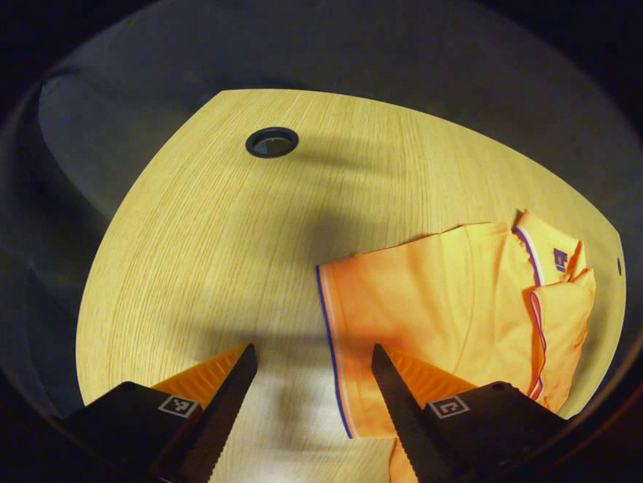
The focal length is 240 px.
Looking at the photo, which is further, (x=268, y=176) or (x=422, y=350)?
(x=268, y=176)

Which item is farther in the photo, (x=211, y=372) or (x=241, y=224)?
(x=241, y=224)

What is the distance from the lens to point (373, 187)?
21.4cm

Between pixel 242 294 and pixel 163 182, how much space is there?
17.2 cm

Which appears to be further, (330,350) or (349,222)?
(349,222)

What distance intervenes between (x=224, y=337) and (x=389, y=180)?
21.7cm

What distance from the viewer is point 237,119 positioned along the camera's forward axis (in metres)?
0.255

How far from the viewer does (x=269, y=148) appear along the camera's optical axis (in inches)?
9.16

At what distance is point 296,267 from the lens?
177mm

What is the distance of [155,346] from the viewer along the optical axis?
138 millimetres

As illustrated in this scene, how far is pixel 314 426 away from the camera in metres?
0.122

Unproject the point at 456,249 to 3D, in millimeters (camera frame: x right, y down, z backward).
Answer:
(124, 7, -188)

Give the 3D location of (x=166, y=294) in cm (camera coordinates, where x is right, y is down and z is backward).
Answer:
(-13.0, 4.9, -15.9)

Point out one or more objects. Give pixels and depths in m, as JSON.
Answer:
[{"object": "orange polo shirt", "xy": [453, 311], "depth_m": 0.163}, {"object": "wooden table", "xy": [227, 238], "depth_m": 0.184}]

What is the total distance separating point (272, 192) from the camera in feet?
0.674

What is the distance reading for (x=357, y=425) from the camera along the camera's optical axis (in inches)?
4.73

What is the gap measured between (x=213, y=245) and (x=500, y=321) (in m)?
0.274

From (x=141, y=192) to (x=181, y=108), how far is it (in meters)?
0.191
